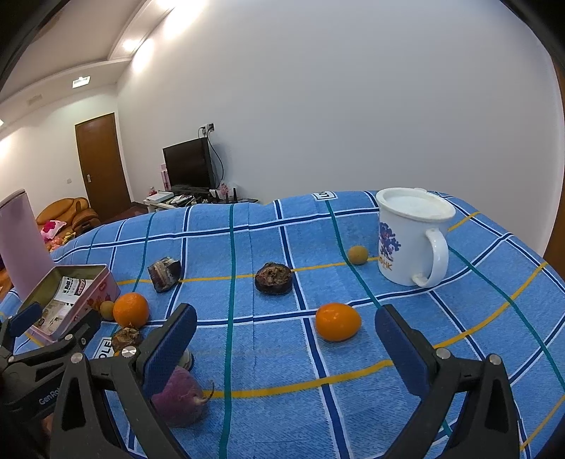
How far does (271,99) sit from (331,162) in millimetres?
586

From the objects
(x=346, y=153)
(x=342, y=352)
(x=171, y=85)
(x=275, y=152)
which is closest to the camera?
(x=342, y=352)

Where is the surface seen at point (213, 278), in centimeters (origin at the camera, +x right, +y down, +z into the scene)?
(-9.5, 4.7, 27.5)

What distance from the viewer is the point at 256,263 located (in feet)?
0.974

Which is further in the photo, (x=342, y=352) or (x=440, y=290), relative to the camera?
(x=440, y=290)

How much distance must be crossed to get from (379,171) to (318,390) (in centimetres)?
114.6

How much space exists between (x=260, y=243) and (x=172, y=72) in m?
2.448

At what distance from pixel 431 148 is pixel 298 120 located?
778 millimetres

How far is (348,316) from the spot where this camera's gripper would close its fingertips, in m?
0.073

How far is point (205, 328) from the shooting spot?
0.202 meters

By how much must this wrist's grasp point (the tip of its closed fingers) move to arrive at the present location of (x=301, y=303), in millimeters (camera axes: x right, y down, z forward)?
(17, 28, 97)

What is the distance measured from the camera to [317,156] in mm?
1213

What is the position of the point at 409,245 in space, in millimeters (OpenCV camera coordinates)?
(132, 2, 204)

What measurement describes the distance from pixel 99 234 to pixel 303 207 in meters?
0.410

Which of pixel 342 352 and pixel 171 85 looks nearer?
pixel 342 352

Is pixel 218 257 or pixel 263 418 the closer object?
pixel 263 418

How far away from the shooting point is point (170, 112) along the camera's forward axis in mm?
1792

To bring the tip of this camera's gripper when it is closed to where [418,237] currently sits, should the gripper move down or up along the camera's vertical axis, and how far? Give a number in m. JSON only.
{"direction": "up", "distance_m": 0.043}

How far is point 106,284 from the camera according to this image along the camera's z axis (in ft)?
0.746

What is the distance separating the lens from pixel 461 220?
0.267 m

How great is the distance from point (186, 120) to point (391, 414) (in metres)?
2.296

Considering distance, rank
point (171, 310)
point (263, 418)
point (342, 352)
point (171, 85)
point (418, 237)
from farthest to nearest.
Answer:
1. point (171, 85)
2. point (171, 310)
3. point (418, 237)
4. point (342, 352)
5. point (263, 418)

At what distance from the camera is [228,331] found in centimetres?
19.7

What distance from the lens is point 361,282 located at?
0.247 meters

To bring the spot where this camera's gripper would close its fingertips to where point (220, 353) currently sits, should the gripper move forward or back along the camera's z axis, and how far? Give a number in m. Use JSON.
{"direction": "forward", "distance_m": 0.045}

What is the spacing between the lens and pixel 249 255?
1.000ft

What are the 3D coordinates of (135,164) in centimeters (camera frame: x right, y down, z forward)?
(-250.2, -132.5, 281.4)
